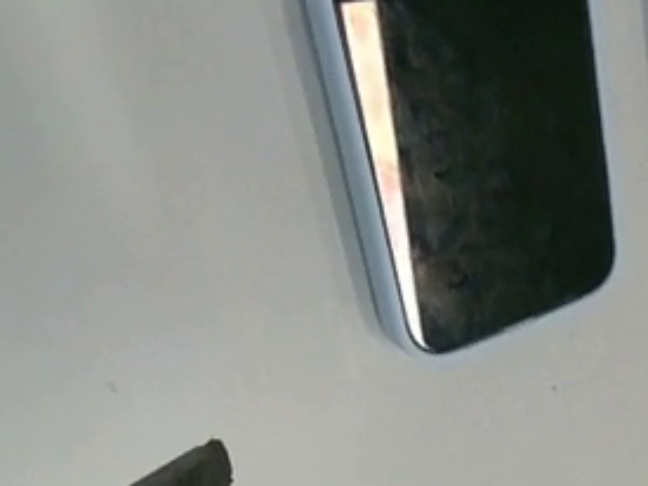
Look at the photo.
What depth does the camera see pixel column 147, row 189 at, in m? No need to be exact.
0.22 metres
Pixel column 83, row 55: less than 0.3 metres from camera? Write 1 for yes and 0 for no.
1
